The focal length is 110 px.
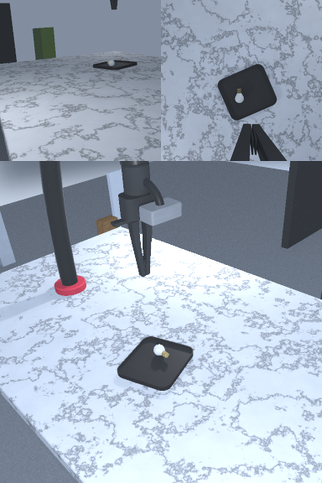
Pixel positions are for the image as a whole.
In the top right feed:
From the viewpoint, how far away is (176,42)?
32.6 centimetres

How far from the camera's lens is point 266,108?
317 millimetres

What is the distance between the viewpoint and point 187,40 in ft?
1.067

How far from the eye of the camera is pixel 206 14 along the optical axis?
1.057ft

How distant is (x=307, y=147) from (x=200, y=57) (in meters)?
0.406

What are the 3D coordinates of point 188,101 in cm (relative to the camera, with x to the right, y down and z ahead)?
(-15.2, 6.0, 33.0)

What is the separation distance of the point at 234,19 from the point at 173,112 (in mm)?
318

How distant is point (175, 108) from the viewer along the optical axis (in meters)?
0.332

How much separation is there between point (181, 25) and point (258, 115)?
339 mm

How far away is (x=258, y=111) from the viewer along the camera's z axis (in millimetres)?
317

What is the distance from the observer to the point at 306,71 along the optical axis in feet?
1.056

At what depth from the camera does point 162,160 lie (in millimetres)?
337

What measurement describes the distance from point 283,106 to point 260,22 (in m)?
0.247

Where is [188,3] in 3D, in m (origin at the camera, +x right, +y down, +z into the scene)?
(-0.149, -0.216, 0.322)
